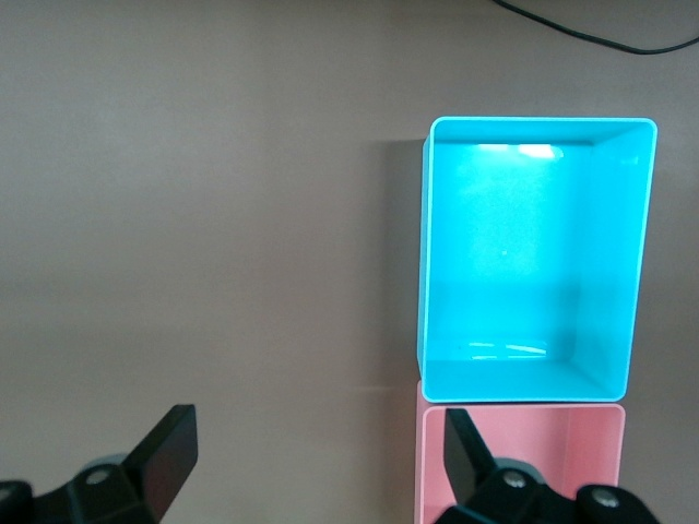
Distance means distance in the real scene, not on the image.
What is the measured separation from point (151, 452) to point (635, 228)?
0.522m

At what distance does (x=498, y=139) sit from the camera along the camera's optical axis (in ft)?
1.730

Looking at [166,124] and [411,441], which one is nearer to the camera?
[166,124]

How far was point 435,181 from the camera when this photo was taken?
0.549m

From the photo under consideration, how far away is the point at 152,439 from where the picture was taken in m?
0.124

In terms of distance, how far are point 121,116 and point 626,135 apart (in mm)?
614

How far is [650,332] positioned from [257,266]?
0.549 metres

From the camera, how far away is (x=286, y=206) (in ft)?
1.813

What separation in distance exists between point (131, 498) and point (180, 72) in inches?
21.34

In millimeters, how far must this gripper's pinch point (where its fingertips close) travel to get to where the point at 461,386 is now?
395

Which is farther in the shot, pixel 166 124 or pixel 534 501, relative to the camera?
pixel 166 124

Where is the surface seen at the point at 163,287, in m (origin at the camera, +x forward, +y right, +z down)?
(0.569, -0.255, 0.032)

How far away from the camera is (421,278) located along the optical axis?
54.0 cm

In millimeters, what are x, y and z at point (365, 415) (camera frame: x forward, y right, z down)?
(599, 19, 215)

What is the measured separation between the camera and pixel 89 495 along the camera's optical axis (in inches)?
3.90

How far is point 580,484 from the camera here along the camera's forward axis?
578mm

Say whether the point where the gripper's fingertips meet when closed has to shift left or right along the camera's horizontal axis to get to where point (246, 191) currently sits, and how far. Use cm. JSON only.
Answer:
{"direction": "left", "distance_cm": 12.7}

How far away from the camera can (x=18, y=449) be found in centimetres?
60.3

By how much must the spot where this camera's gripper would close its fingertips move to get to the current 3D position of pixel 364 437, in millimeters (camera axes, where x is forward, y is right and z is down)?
(441, 28, 189)

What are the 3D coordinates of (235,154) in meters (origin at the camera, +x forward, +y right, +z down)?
(0.542, -0.150, -0.141)

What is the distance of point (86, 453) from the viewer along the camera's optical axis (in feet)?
1.986

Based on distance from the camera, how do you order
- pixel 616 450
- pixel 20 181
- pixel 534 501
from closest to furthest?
pixel 534 501, pixel 616 450, pixel 20 181

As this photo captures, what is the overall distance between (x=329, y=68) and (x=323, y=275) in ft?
0.865

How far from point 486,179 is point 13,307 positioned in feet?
2.164

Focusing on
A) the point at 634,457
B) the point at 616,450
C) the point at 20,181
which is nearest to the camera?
the point at 616,450

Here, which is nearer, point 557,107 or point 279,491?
point 557,107

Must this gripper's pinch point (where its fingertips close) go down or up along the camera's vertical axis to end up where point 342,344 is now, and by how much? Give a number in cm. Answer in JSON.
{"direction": "down", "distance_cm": 5.1}
